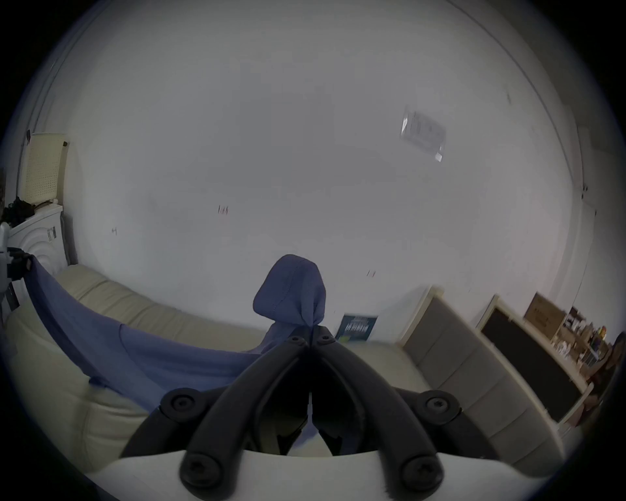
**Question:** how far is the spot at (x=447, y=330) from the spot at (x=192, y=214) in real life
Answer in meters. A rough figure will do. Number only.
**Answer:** 1.09

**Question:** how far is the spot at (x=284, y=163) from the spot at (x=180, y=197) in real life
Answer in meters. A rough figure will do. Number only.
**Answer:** 0.41

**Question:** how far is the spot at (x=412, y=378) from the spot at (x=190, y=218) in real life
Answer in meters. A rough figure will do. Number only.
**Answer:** 1.08

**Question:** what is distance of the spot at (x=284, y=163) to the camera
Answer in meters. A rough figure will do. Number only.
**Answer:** 0.56

